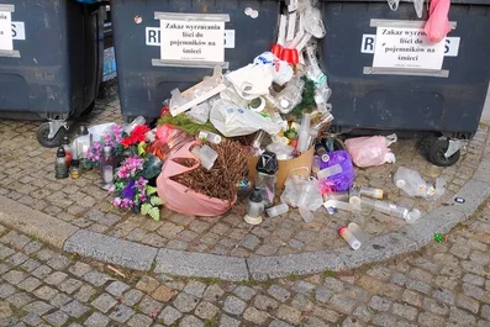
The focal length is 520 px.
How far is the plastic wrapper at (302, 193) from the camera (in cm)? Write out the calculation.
Edge pixels: (280, 197), (322, 197)
Actual span ≈ 26.2 cm
Span in pixels = 322 − 280 = 42 px
Depth = focal length × actual span ÷ span in pixels = 520 × 26.2 ÷ 42 = 324.4 cm
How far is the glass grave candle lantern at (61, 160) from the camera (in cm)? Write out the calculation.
Edge pixels: (61, 145), (61, 179)
Actual span ≈ 23.0 cm
Span in pixels = 179 − 145 = 34 px
Depth = focal length × actual span ÷ span in pixels = 520 × 23.0 ÷ 34 = 351.8 cm
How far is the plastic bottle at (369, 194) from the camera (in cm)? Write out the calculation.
Edge pixels: (358, 190), (383, 195)
Actual span ≈ 16.8 cm
Span in pixels = √((383 − 358)² + (195 − 190)²) = 25 px
Depth = focal length × actual span ÷ span in pixels = 520 × 16.8 ÷ 25 = 349.4 cm
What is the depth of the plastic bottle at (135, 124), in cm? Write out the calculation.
Edge pixels: (124, 131), (145, 118)
Actual span ≈ 17.5 cm
Span in pixels = √((145 − 124)² + (131 − 118)²) = 25 px
Depth = focal length × actual span ÷ span in pixels = 520 × 17.5 ÷ 25 = 364.0 cm
